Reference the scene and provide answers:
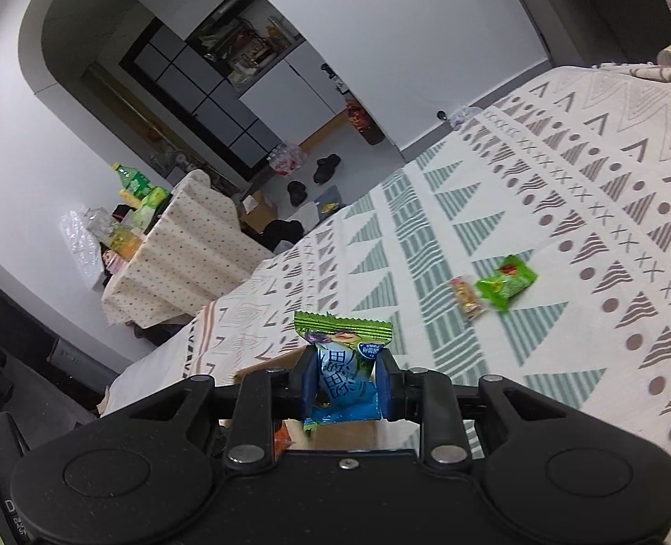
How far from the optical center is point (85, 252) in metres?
1.511

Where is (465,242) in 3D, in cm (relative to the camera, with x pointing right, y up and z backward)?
(16.4, 3.8, -41.5)

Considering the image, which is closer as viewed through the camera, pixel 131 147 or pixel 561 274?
pixel 561 274

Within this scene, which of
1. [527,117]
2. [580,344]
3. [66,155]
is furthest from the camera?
[66,155]

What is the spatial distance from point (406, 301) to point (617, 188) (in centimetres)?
29.9

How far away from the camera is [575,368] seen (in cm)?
23.1

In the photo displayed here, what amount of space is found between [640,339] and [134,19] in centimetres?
370.6

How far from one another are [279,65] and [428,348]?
2.525m

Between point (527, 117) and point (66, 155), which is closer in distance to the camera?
point (527, 117)

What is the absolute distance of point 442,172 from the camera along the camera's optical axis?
0.538 meters

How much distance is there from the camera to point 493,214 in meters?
0.409

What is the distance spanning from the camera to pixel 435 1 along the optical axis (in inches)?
41.10

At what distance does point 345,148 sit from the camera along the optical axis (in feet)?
7.065

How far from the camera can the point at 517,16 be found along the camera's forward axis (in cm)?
104.3

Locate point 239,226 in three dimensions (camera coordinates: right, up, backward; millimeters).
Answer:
(-320, 154, -1109)

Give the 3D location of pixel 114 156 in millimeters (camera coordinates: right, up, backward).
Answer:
(-1199, 621, -1514)

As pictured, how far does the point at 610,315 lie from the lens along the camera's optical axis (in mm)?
231

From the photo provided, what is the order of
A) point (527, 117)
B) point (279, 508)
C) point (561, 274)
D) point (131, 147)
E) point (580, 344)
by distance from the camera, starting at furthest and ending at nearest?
1. point (131, 147)
2. point (527, 117)
3. point (561, 274)
4. point (580, 344)
5. point (279, 508)

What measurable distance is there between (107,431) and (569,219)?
1.367ft

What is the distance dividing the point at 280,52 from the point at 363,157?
130.2 centimetres

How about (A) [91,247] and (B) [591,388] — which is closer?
(B) [591,388]

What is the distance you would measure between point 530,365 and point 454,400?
242 millimetres

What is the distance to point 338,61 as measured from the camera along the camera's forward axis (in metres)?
1.238
